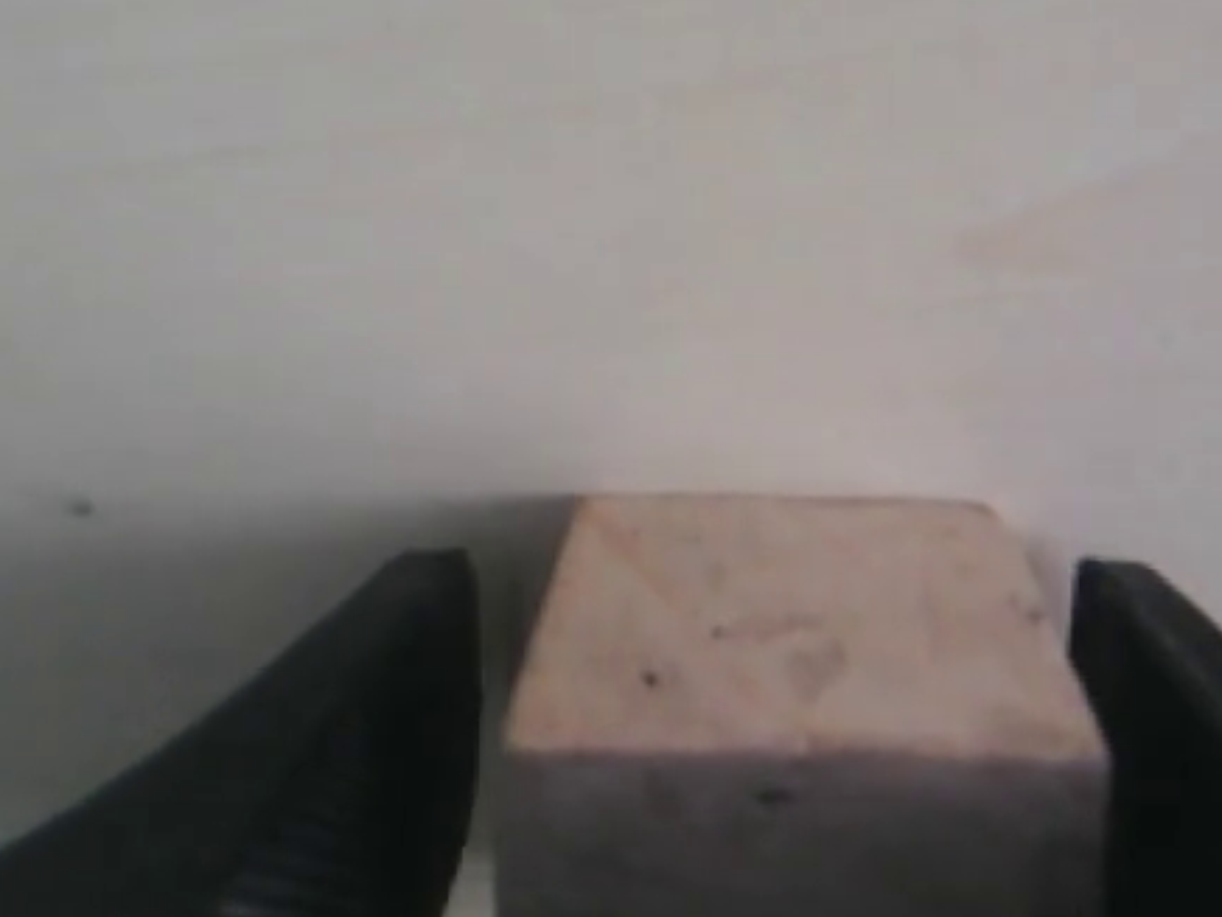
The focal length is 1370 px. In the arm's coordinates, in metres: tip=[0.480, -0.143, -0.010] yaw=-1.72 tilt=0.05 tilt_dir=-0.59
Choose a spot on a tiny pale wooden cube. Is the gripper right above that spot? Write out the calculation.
Tiny pale wooden cube: pixel (805, 761)
Going straight down, the gripper lands at: (790, 658)
Offset right in the image ~ 0.000 m
Offset up in the image ~ 0.011 m, after correcting for the viewing angle (in raw pixels, the point is below the landing spot)
Image right, in the arm's axes = (cos(yaw), sin(yaw)) = (cos(-1.72), sin(-1.72)) = (-0.149, -0.989)
Image up, in the arm's axes = (-sin(yaw), cos(yaw)) = (0.989, -0.149)
Move = offset right * image right + offset up * image up = 0.000 * (-0.149, -0.989) + 0.011 * (0.989, -0.149) = (0.011, -0.002) m
Target = tip + move = (0.480, -0.143) + (0.011, -0.002) = (0.491, -0.145) m
Length of the move = sqrt(0.011**2 + (-0.002)**2) = 0.011 m
Lined up (within 0.02 m)? 0.011 < 0.02, so yes
